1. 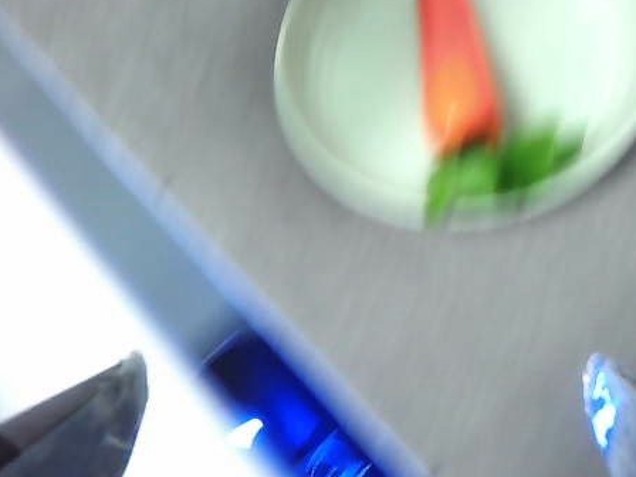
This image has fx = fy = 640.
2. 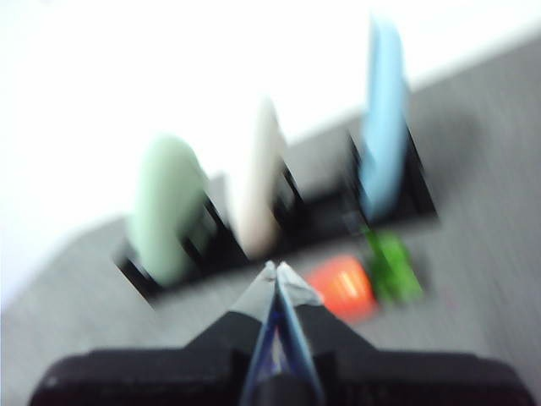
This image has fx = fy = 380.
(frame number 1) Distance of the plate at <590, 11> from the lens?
Approx. 33.0 cm
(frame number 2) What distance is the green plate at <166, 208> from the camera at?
Approx. 43.7 cm
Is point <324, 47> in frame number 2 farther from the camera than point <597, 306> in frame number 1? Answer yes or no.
Yes
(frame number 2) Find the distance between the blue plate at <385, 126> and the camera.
Approx. 30.7 cm
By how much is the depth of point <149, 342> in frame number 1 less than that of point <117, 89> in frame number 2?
44.3 cm
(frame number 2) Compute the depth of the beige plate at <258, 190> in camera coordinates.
Approx. 39.3 cm
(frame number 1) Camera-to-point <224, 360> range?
Approx. 33.6 cm
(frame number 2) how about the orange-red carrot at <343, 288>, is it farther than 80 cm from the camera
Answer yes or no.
No
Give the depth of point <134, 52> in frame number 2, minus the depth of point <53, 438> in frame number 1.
64.6 cm
